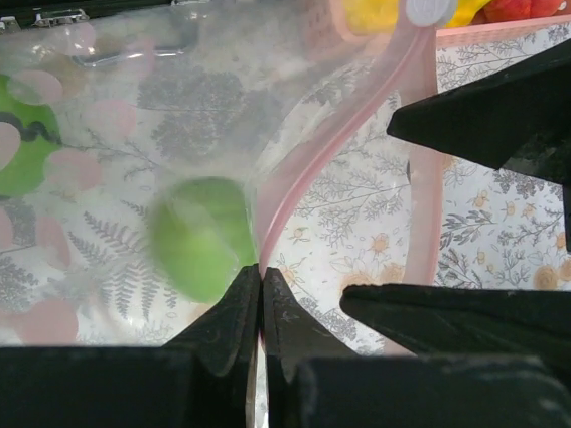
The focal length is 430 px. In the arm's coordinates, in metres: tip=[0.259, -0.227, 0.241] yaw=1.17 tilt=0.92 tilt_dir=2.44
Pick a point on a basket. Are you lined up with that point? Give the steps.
Basket: at (328, 34)
Going straight down, the gripper lands at: (166, 241)
Offset right in the picture ~ 0.122 m
Offset up in the picture ~ 0.169 m
Picture right, in the arm's axes = (cos(yaw), sin(yaw)) = (cos(1.17), sin(1.17)) = (0.390, 0.921)
Picture up, in the arm's axes = (-sin(yaw), cos(yaw)) = (-0.921, 0.390)
Move = offset right * picture right + offset up * picture up = 0.122 * (0.390, 0.921) + 0.169 * (-0.921, 0.390) = (-0.108, 0.178) m
Target = tip + move = (0.259, -0.227) + (-0.108, 0.178) = (0.151, -0.049) m
Distance to move = sqrt((-0.108)**2 + 0.178**2) = 0.208 m
Lined up (within 0.02 m)? 0.208 >= 0.02, so no
